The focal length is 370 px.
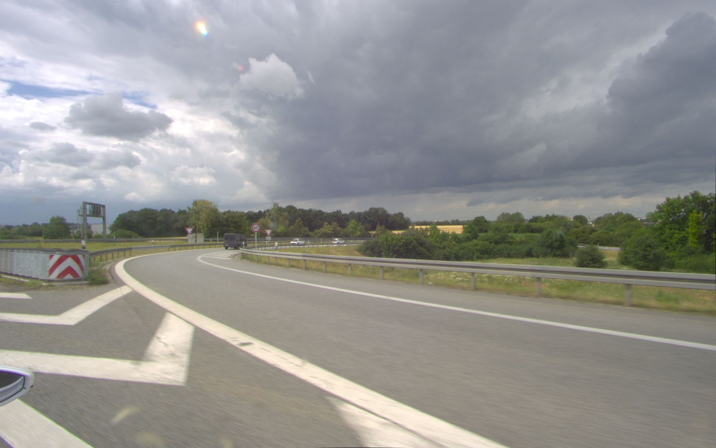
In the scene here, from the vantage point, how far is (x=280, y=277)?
14543 millimetres

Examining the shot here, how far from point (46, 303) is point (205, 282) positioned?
4669 mm

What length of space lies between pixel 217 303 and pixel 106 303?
239cm

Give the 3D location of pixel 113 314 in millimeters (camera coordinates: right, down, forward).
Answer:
(-4624, 1509, 6907)

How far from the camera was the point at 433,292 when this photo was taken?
412 inches

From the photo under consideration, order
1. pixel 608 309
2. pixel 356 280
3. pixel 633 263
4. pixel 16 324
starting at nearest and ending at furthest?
pixel 16 324, pixel 608 309, pixel 356 280, pixel 633 263

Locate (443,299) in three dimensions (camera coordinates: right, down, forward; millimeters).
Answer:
(2133, 1650, 9200)

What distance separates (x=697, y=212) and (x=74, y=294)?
107518 mm

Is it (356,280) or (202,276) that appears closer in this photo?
(356,280)

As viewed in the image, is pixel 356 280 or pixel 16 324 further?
pixel 356 280

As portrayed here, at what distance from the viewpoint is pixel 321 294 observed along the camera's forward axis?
32.8ft

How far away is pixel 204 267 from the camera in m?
20.0

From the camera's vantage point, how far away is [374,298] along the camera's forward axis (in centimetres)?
938

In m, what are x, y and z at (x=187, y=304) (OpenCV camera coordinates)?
(-3.76, 1.56, 8.03)

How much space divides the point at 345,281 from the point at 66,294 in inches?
314

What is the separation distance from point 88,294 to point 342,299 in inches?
253

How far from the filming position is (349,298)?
933 cm

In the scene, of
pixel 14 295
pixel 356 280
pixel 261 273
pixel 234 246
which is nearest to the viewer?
pixel 14 295

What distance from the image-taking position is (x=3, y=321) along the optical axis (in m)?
6.29

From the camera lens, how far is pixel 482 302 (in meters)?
8.84

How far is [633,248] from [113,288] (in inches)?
3565

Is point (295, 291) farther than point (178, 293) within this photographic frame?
Yes

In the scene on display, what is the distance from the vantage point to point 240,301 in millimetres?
8523
